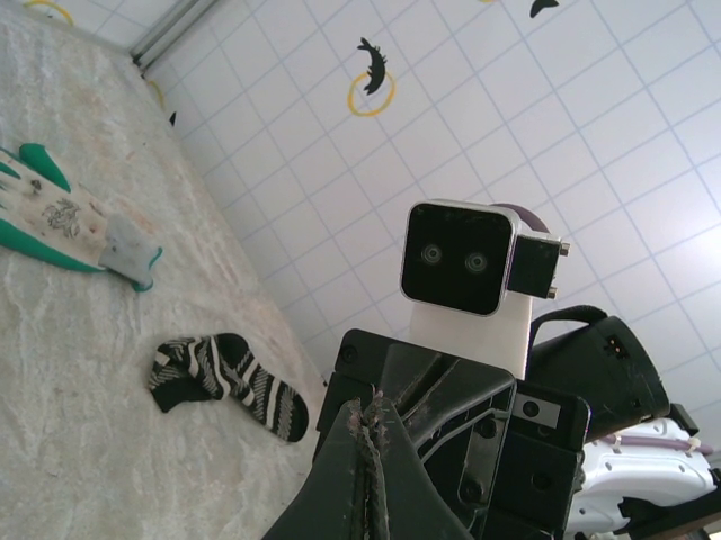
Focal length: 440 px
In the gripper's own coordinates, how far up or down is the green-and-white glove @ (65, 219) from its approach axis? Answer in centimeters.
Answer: It's 7.6 centimeters down in the gripper's frame.
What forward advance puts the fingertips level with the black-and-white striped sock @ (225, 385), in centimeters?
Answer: Approximately 30.9 centimeters.
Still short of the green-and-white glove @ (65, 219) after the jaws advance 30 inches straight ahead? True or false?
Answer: False.
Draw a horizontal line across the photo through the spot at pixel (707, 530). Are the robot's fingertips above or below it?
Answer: The robot's fingertips appear above the spot at pixel (707, 530) in the photo.
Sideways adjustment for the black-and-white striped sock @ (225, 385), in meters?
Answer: It's 0.152 meters left.
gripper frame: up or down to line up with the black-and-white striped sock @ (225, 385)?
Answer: You'd move down.
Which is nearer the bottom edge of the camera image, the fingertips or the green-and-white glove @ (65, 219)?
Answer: The fingertips are closer to the bottom edge than the green-and-white glove @ (65, 219).
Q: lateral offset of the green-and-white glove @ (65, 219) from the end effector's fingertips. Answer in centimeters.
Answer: Approximately 28.5 centimeters left.
